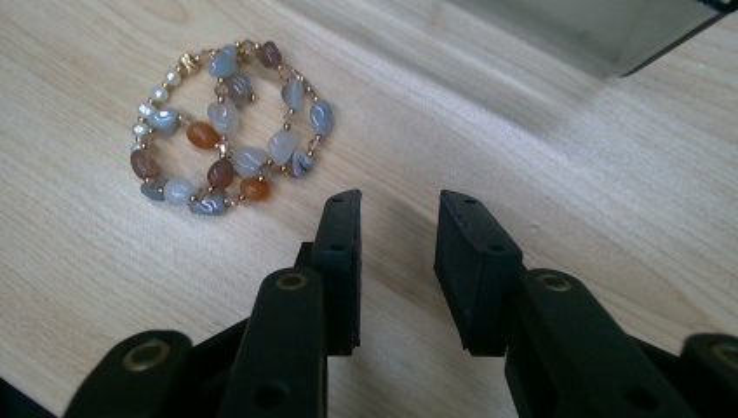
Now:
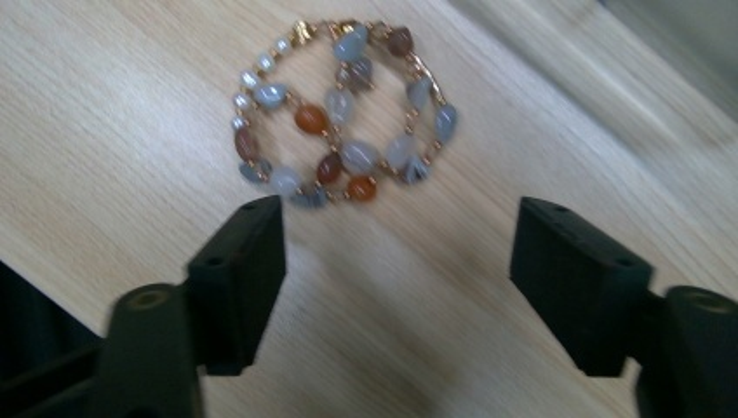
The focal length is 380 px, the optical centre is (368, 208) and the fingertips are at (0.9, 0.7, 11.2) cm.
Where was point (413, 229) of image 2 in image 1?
[311, 221]
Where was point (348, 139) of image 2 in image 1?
[238, 147]
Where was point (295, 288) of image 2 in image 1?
[207, 301]
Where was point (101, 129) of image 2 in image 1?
[18, 178]
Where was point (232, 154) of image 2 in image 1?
[134, 177]
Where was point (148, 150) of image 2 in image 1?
[61, 189]
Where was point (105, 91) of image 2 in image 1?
[21, 143]
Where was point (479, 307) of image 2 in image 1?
[392, 292]
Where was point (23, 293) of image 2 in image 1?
out of view
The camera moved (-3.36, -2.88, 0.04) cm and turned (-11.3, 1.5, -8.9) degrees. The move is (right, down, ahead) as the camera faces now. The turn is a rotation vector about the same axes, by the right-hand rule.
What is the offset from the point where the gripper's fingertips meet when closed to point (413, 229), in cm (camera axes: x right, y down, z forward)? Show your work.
In image 1: (311, 221)
Lens distortion: small
Corrected for the turn = (311, 221) rotated by (11.3, -1.5, 8.9) degrees = (304, 136)
Parallax in x = 304 − 413 = -109 px
Pixels from centre = 304 − 368 = -64 px
Depth = (focal length × move right − pixels from centre × move ahead) ÷ parallax = (380 × (-3.36) − (-64) × 0.04) ÷ (-109) = (-1276.8 − (-2.56)) ÷ (-109) = -1274.24 ÷ (-109) = 11.7 cm
Right of the camera = (x − centre x) × depth ÷ focal length = (413 − 368) × 11.7 ÷ 380 = 1.4 cm
Down from the camera = (y − centre y) × depth ÷ focal length = (229 − 208) × 11.7 ÷ 380 = 0.6 cm
From the fingertips = (right, down, depth) − fingertips = (1.4, 0.6, 11.7) − (0.9, 0.7, 11.2) = (0.5, -0.1, 0.5) cm
If I closed now, would that point be between the fingertips? yes
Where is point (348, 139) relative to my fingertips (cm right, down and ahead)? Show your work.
In image 1: (238, 147)
Lens distortion: small
Corrected for the turn = (238, 147) rotated by (11.3, -1.5, 8.9) degrees = (237, 44)
Parallax in x = 237 − 348 = -111 px
Pixels from centre = 237 − 368 = -131 px
Depth = (focal length × move right − pixels from centre × move ahead) ÷ parallax = (380 × (-3.36) − (-131) × 0.04) ÷ (-111) = (-1276.8 − (-5.24)) ÷ (-111) = -1271.56 ÷ (-111) = 11.5 cm
Right of the camera = (x − centre x) × depth ÷ focal length = (348 − 368) × 11.5 ÷ 380 = -0.6 cm
Down from the camera = (y − centre y) × depth ÷ focal length = (139 − 208) × 11.5 ÷ 380 = -2.1 cm
From the fingertips = (right, down, depth) − fingertips = (-0.6, -2.1, 11.5) − (0.9, 0.7, 11.2) = (-1.5, -2.8, 0.3) cm
If I closed now, would that point be between the fingertips? no
